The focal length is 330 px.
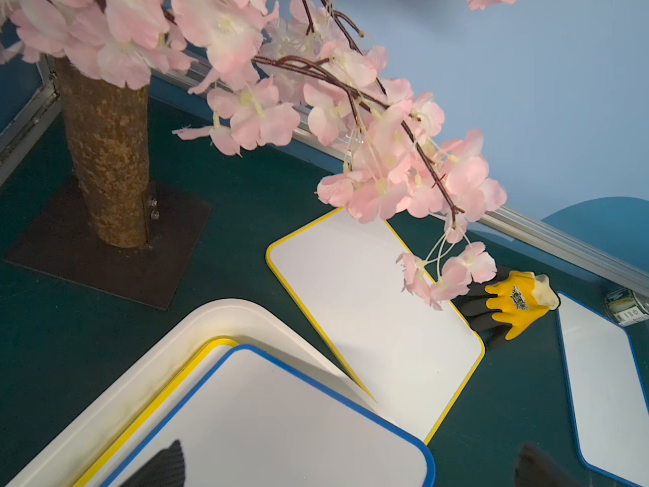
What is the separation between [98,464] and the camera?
26.5cm

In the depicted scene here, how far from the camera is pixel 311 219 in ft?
1.53

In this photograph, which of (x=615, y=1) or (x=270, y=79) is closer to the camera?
(x=270, y=79)

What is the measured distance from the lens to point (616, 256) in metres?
0.63

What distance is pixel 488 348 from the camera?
47.5 centimetres

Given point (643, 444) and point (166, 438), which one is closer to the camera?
point (166, 438)

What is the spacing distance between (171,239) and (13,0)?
25.7 centimetres

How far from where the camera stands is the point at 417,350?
42.9 cm

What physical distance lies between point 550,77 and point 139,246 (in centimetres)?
54.3

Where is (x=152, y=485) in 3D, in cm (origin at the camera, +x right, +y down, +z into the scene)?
(-4.0, 5.3, 8.1)

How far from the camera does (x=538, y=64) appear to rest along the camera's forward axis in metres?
0.42

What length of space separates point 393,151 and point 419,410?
0.32 meters

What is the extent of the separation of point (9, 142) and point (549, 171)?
717 mm

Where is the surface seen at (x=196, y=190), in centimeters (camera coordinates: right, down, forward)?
(-15.5, -6.0, 42.5)

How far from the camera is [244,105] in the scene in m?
0.19

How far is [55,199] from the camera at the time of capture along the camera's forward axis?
36.4 centimetres

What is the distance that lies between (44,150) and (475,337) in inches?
22.62

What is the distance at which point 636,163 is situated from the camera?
0.49m

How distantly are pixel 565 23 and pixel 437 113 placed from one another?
0.31 m

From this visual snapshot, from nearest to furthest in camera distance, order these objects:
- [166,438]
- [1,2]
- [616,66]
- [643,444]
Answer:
[1,2] < [166,438] < [616,66] < [643,444]

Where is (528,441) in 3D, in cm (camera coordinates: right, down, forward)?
(27.7, 25.1, 42.6)

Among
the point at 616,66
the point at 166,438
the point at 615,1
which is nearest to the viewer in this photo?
the point at 166,438

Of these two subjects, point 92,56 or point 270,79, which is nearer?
point 92,56
